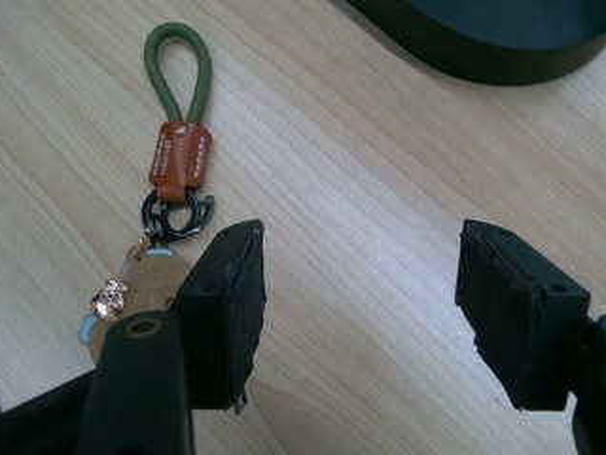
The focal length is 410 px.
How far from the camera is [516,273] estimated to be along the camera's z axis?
7.3 centimetres

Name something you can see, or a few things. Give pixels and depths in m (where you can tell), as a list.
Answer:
- tray (504, 38)
- keychain (175, 158): 0.199 m

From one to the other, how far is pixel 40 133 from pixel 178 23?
0.093 m

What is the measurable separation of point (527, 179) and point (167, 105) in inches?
7.30

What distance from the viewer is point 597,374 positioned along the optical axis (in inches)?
2.38

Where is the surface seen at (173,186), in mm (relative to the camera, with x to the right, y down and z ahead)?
(-60, -19, 195)

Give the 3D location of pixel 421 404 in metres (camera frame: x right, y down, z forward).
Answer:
(0.051, 0.076, 0.173)

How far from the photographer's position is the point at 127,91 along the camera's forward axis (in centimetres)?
22.6

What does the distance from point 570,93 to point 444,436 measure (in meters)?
0.184

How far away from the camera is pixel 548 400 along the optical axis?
7.0 cm

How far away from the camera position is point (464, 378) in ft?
0.574

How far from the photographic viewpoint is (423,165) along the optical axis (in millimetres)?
203

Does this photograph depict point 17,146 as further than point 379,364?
Yes

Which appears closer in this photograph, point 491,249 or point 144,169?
point 491,249

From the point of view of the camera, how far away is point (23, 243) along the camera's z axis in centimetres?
20.5

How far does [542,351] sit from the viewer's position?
0.067 m

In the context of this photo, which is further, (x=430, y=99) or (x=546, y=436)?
(x=430, y=99)

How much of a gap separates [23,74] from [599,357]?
0.925 feet
